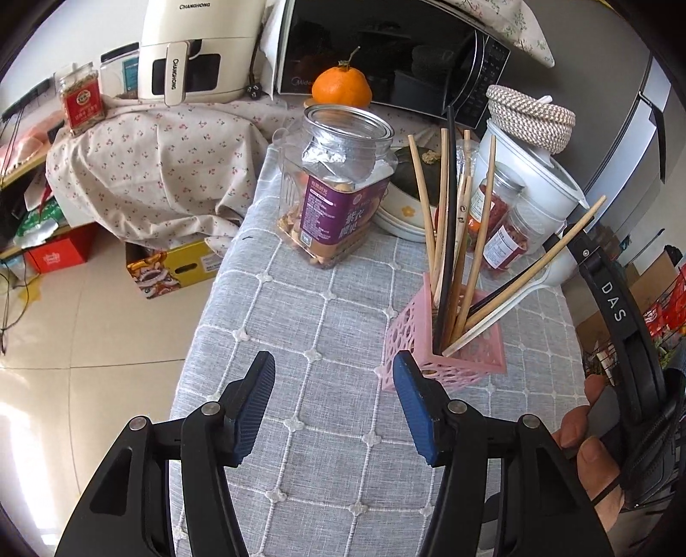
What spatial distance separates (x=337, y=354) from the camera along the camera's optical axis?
25.8 centimetres

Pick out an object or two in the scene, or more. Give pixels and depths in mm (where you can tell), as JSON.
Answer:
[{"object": "floor", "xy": [107, 321]}, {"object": "pink perforated holder", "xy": [467, 356]}, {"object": "purple label", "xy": [335, 193], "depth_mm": 221}, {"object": "microwave", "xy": [386, 56]}, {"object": "grey checked tablecloth", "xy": [300, 343], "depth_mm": 257}]

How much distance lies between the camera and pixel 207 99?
344 mm

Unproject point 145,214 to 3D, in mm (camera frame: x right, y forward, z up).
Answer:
(-389, 420, 154)

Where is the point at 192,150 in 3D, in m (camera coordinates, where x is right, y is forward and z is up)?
(-0.251, 0.366, 0.245)

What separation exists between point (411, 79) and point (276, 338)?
510 millimetres

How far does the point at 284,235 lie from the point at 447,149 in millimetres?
228

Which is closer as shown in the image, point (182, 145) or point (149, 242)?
point (182, 145)

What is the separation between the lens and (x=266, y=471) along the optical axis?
0.180 meters

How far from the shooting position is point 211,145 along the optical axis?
375mm

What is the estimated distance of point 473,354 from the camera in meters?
0.211

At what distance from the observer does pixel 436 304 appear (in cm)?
19.2

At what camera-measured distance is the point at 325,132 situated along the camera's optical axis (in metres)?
0.196

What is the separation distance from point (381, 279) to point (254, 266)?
6.02 inches

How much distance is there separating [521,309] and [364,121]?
361 millimetres

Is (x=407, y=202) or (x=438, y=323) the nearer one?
(x=438, y=323)

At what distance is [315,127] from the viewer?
19.6 cm

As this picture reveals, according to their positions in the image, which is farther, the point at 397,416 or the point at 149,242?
the point at 149,242
